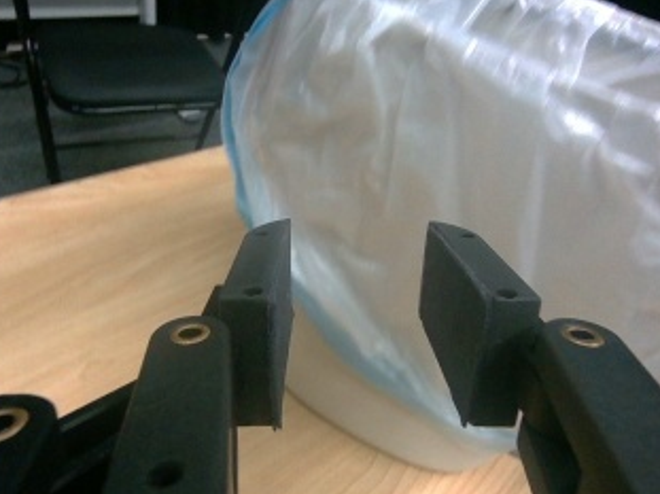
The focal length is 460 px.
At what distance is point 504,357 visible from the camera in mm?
79

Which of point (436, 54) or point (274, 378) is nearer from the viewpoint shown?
point (274, 378)

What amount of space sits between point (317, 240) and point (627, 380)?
6.02 inches

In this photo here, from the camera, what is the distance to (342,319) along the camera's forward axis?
0.215 meters

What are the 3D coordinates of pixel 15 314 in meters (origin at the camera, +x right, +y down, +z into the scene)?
(-0.212, 0.046, 0.303)

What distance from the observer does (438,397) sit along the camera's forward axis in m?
0.221

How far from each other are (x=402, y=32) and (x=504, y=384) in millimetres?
110

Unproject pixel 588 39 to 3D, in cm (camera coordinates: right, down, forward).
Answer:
(14.8, -12.0, 26.7)

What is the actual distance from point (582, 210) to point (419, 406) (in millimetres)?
127

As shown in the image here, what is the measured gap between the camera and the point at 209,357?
0.214ft

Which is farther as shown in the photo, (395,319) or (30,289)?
(30,289)

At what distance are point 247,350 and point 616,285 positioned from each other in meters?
0.136

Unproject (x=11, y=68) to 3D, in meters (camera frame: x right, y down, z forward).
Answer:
(-1.196, -0.670, 1.680)

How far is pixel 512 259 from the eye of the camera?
16.0 cm

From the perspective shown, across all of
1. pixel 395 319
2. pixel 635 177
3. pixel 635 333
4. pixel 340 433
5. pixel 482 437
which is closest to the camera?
pixel 635 177

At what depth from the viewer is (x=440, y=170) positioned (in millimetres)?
156

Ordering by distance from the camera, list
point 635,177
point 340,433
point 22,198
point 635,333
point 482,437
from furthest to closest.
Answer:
point 22,198
point 340,433
point 482,437
point 635,333
point 635,177

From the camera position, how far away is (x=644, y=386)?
0.062m

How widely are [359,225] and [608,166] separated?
89 mm

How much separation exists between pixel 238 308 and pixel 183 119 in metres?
1.619

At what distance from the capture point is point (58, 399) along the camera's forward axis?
0.269m

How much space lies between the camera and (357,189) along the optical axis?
0.588 feet
